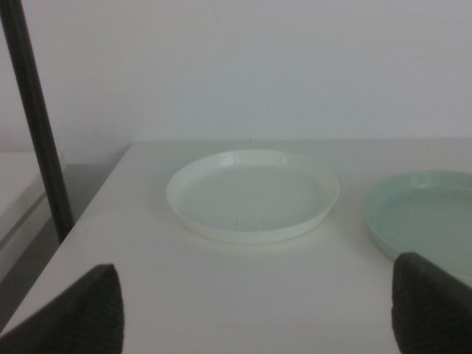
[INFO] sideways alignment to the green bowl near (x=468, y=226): 222mm right.
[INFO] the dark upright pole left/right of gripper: Left.
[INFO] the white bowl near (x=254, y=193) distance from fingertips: 402mm.
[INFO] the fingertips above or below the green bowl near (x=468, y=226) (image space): Below.
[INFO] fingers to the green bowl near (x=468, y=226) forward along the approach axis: 307mm.
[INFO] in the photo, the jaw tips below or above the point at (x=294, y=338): Above.
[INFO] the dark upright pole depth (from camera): 419mm.
